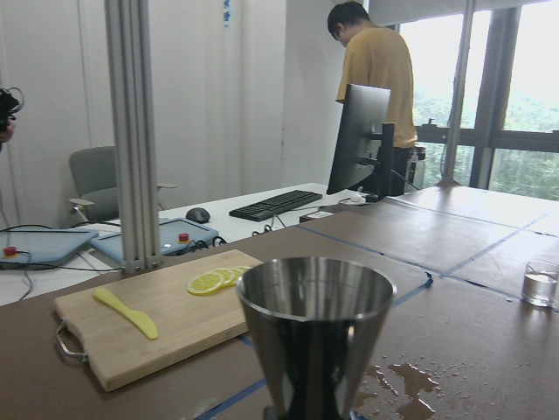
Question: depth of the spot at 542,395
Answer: Approximately 17.2 inches.

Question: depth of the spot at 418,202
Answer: Approximately 49.7 inches.

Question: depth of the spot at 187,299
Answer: Approximately 23.8 inches.

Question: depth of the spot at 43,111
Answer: Approximately 89.4 inches.

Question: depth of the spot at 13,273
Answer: Approximately 38.5 inches.

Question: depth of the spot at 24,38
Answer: Approximately 84.4 inches.

